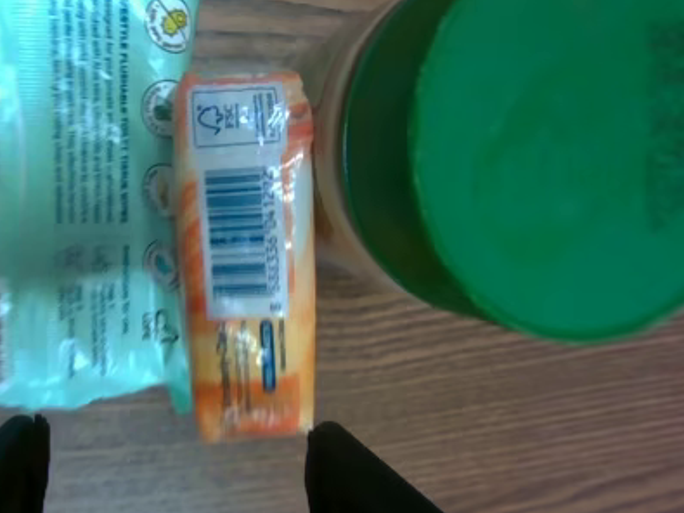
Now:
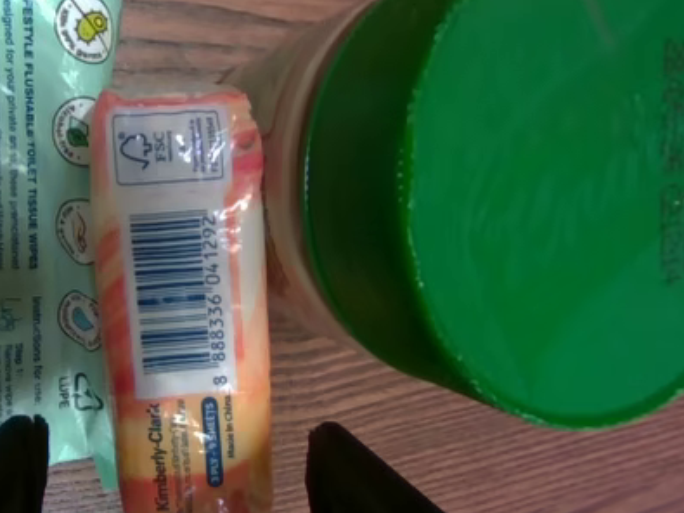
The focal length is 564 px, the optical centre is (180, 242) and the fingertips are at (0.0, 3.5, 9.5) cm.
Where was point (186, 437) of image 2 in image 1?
[246, 351]
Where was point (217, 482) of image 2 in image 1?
[270, 389]
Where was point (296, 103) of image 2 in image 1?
[340, 81]
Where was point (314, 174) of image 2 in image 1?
[351, 137]
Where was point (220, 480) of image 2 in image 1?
[273, 388]
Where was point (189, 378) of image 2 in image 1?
[250, 304]
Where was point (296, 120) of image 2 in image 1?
[339, 94]
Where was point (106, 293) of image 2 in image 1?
[184, 236]
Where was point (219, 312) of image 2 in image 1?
[274, 251]
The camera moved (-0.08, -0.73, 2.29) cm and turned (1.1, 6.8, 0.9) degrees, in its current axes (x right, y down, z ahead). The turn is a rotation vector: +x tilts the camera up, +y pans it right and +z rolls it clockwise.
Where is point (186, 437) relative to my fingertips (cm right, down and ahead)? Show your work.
Match in image 1: (246, 351)
Lens distortion: small
Corrected for the turn = (246, 351) rotated by (-1.1, -6.8, -0.9) degrees = (181, 361)
Disparity in y = 361 - 437 = -76 px
Pixels from centre = 361 - 242 = 119 px
Depth = (focal length × move down - pixels from centre × move ahead) / disparity = (564 × (-0.73) - 119 × 2.29) / (-76) = (-411.72 - 272.51) / (-76) = -684.23 / (-76) = 9.0 cm
Right of the camera = (x - centre x) × depth / focal length = (186 - 180) × 9.0 / 564 = 0.1 cm
Down from the camera = (y - centre y) × depth / focal length = (437 - 242) × 9.0 / 564 = 3.1 cm
Offset = (right, down, depth) - fingertips = (0.1, 3.1, 9.0) - (0.0, 3.5, 9.5) = (0.1, -0.4, -0.5) cm
Between the fingers? yes
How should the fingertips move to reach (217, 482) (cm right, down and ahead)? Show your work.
Match in image 1: (270, 389)
Lens distortion: small
Corrected for the turn = (270, 389) rotated by (-1.1, -6.8, -0.9) degrees = (205, 398)
Disparity in y = 398 - 482 = -84 px
Pixels from centre = 398 - 242 = 156 px
Depth = (focal length × move down - pixels from centre × move ahead) / disparity = (564 × (-0.73) - 156 × 2.29) / (-84) = (-411.72 - 357.24) / (-84) = -768.96 / (-84) = 9.2 cm
Right of the camera = (x - centre x) × depth / focal length = (217 - 180) × 9.2 / 564 = 0.6 cm
Down from the camera = (y - centre y) × depth / focal length = (482 - 242) × 9.2 / 564 = 3.9 cm
Offset = (right, down, depth) - fingertips = (0.6, 3.9, 9.2) - (0.0, 3.5, 9.5) = (0.6, 0.4, -0.3) cm
Between the fingers? yes
